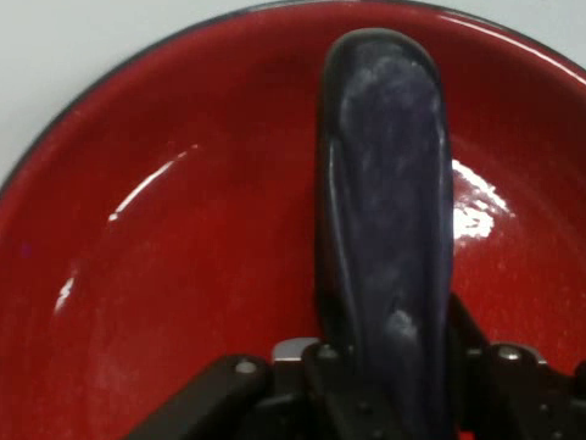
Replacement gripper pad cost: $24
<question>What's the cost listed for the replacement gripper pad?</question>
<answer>$24</answer>
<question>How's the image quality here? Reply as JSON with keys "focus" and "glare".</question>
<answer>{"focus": "slightly soft", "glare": "bright reflections on the glossy surface"}</answer>
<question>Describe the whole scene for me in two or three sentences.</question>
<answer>A glossy red round dish with a dark rim sits on a light grey or white surface. A long, dark purple object with a rounded end is over the dish, and black gripper parts with metal screws show along the bottom edge.</answer>
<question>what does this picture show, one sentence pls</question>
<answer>A close-up of a dark purple elongated object at a black gripper, above a shiny red dish.</answer>
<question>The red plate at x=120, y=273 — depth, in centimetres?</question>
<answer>25.1</answer>
